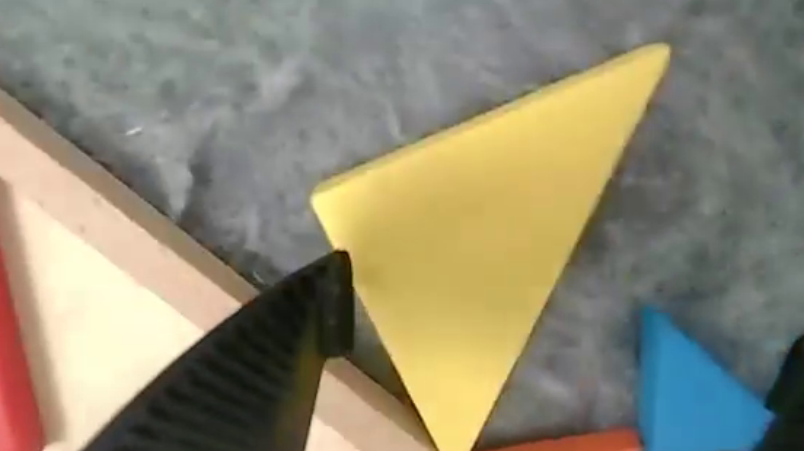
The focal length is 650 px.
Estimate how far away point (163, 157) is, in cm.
13.0
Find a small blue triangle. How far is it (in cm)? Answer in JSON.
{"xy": [689, 405], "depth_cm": 13.8}
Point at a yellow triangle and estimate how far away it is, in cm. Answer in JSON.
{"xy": [493, 230], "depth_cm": 12.8}
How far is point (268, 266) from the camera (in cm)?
13.6
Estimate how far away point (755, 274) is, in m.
0.14
